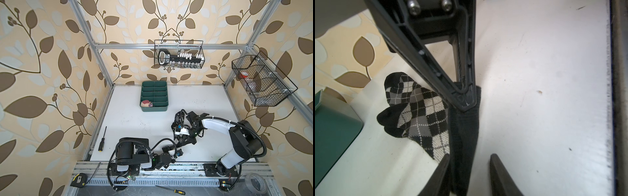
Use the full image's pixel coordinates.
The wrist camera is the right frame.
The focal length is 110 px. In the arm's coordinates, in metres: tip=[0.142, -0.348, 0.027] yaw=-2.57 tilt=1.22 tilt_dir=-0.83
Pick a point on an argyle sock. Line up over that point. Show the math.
Argyle sock: pixel (423, 115)
Going straight down, the gripper lands at: (478, 165)
Offset right in the picture ~ -0.080 m
Offset up in the picture ~ 0.068 m
Picture right, in the arm's axes = (cos(yaw), sin(yaw)) = (cos(-2.57), sin(-2.57)) = (-0.841, -0.541)
Picture up, in the arm's axes = (-sin(yaw), cos(yaw)) = (0.541, -0.841)
Move = offset right * picture right + offset up * picture up = -0.080 * (-0.841, -0.541) + 0.068 * (0.541, -0.841) = (0.104, -0.014) m
Goal = tip + move = (0.142, -0.348) + (0.104, -0.014) = (0.246, -0.362) m
Length of the move = sqrt(0.104**2 + (-0.014)**2) = 0.105 m
Lined up already (within 0.02 m)? 0.105 >= 0.02, so no
